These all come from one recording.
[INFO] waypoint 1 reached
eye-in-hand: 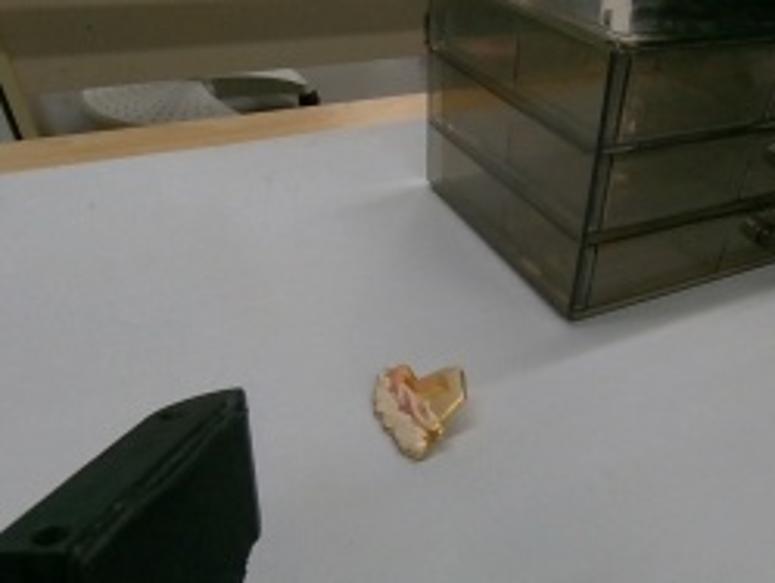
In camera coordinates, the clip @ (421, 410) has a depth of 222 millimetres.
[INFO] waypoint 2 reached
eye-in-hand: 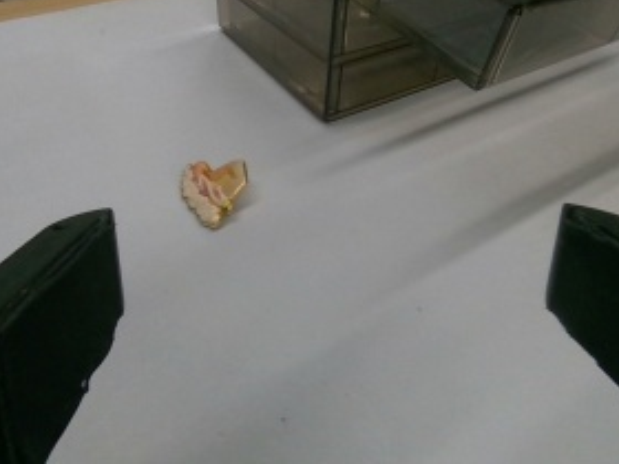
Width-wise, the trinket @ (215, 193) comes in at 26 millimetres.
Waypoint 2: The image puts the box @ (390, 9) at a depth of 200 millimetres.
